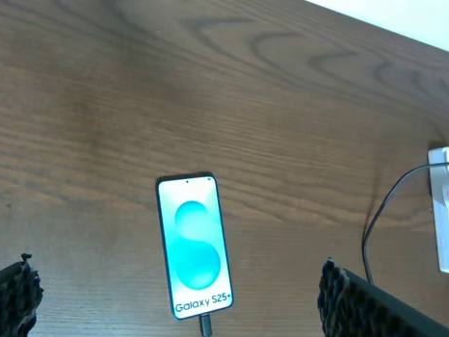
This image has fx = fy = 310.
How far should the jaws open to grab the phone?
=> 7.5 cm
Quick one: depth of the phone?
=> 36.9 cm
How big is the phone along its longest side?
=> 16.0 cm
